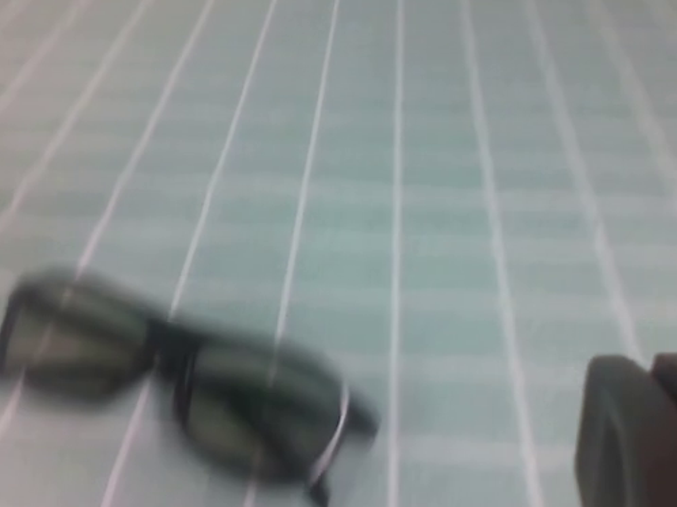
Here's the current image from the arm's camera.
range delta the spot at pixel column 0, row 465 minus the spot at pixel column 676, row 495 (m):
0.206
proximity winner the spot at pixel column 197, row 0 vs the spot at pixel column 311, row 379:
spot at pixel column 311, row 379
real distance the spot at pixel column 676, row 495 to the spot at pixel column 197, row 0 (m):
0.612
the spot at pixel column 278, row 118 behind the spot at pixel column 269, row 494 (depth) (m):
0.208
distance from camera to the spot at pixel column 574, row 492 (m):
0.279
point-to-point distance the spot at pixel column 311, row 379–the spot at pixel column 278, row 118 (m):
0.219
